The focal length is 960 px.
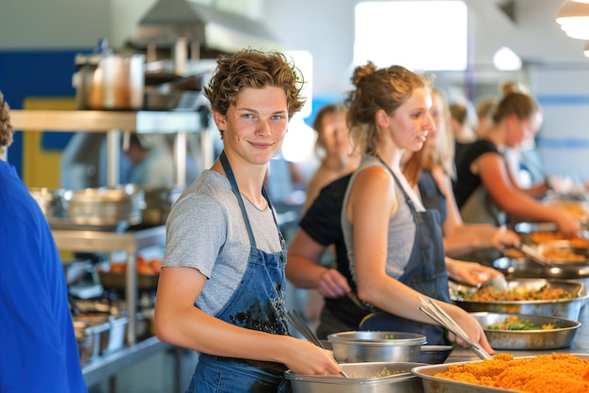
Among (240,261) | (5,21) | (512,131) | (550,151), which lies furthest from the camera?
(550,151)

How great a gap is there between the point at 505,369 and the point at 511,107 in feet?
13.0

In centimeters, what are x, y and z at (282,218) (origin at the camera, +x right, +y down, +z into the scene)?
(-9, 17, 718)

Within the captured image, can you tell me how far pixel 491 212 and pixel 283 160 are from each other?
19.0ft

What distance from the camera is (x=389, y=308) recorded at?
7.82ft

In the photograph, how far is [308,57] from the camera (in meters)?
12.0

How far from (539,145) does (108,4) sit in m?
5.86

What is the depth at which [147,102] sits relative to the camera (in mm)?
4668

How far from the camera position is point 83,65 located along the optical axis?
4.48m

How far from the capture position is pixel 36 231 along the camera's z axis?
7.91 feet

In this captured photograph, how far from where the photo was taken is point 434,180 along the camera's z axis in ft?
11.1

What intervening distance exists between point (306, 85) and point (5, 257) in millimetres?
852

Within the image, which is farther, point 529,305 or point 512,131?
point 512,131

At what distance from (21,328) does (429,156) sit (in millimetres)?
1844

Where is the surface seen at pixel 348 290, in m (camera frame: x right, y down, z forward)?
(0.15, 0.26, 2.71)

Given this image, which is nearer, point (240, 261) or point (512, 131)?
point (240, 261)

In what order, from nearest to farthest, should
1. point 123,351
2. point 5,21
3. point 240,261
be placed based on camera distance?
point 240,261, point 123,351, point 5,21

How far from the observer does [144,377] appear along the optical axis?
5.18 meters

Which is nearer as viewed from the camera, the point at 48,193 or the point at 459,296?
the point at 459,296

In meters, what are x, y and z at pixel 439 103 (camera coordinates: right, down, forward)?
(0.65, -0.41, 4.26)

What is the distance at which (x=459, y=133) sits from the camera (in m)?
7.07

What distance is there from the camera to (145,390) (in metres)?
5.12

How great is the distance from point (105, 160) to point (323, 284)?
5.00 m
